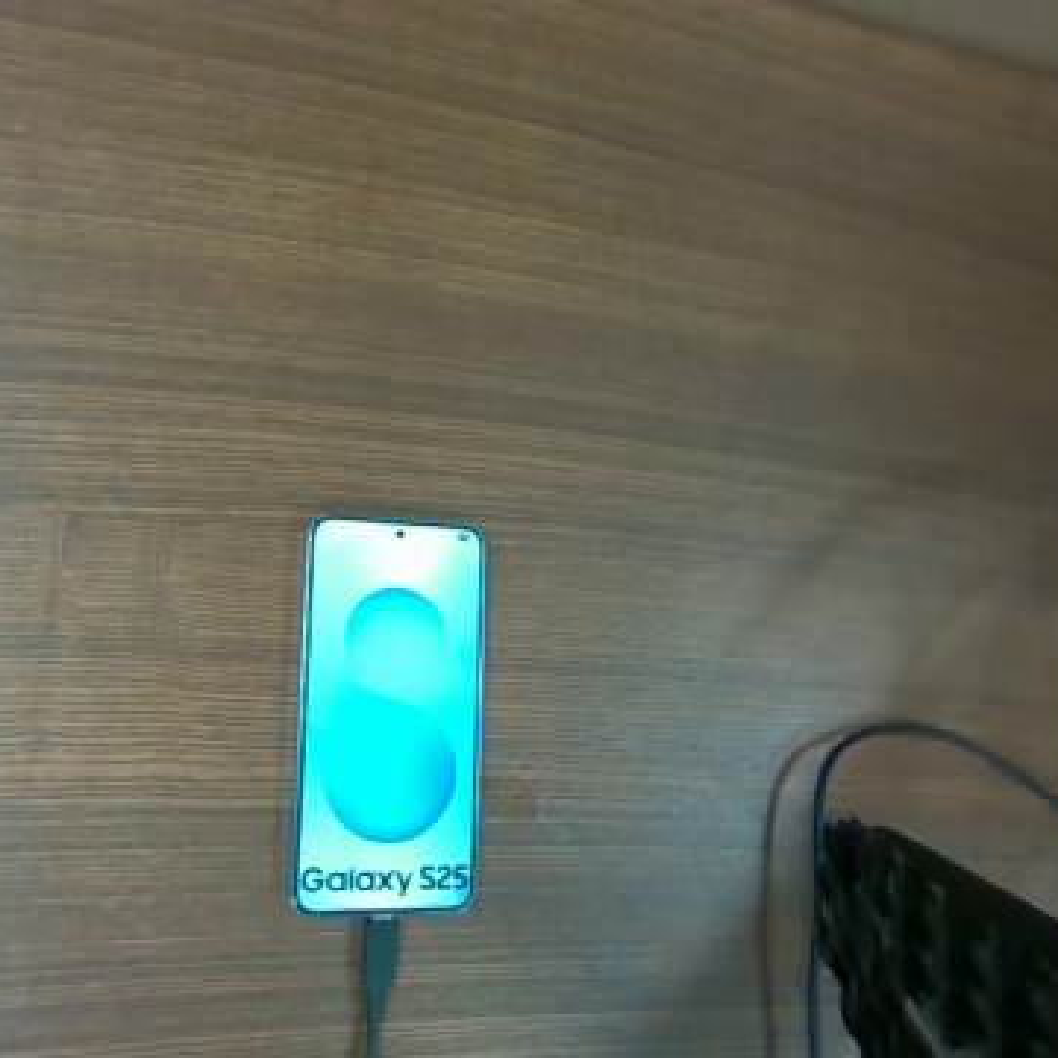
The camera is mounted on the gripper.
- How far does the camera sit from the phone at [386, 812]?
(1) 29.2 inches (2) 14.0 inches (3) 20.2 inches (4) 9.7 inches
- (2)
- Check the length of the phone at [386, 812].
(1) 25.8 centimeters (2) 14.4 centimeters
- (2)
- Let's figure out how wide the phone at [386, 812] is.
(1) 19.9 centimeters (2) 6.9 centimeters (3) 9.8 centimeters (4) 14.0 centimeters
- (2)
